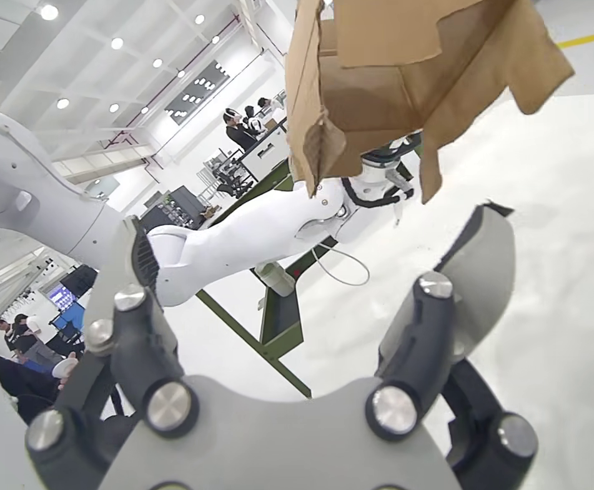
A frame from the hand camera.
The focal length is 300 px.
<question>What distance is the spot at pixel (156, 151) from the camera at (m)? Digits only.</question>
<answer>5.84</answer>
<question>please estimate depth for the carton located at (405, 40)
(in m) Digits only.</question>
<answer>0.10</answer>
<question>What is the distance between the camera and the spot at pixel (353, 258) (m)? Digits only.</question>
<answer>0.60</answer>
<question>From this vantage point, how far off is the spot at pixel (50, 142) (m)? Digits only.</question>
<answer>4.78</answer>
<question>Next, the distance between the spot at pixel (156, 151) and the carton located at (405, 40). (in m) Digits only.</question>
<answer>6.69</answer>
